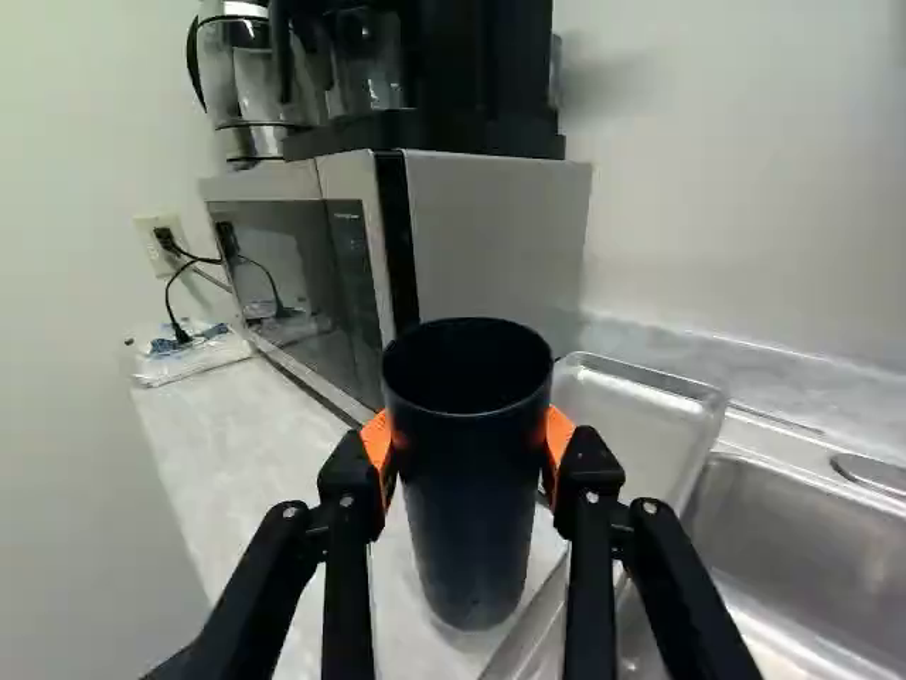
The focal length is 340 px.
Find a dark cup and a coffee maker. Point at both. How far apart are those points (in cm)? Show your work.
Dark cup: pixel (463, 510), depth: about 13.6 cm
Coffee maker: pixel (425, 71), depth: about 36.4 cm
Offset across the image: about 37.6 cm
Depth offset = 36.4 - 13.6 = 22.8 cm
Distance = sqrt(offset across the image^2 + depth offset^2) = sqrt(37.6^2 + 22.8^2) = 44.0 cm
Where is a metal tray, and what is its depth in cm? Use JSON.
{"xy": [636, 432], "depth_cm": 42.3}
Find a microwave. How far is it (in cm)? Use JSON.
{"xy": [496, 234], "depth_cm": 35.6}
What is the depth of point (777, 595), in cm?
38.3
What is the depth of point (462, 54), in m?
0.33
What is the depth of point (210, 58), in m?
0.44
